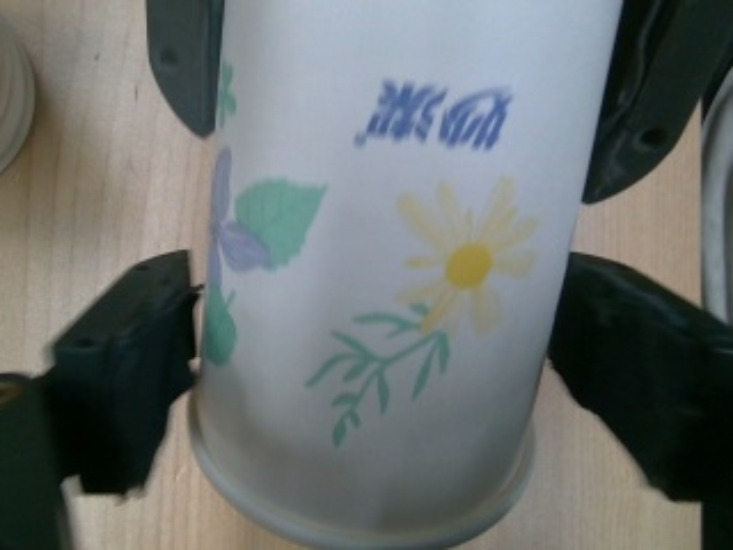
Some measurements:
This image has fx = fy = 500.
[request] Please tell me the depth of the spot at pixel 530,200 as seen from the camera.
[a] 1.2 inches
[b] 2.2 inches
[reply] b
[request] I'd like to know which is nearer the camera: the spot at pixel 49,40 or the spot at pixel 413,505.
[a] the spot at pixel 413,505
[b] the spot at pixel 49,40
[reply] a
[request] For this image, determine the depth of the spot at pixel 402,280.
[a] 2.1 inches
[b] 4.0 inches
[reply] a
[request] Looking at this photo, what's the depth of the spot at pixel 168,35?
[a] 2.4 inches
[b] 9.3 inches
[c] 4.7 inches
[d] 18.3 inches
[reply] a
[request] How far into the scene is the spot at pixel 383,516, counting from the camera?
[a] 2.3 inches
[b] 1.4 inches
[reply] a
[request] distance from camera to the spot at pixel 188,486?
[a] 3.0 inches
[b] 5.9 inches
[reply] b
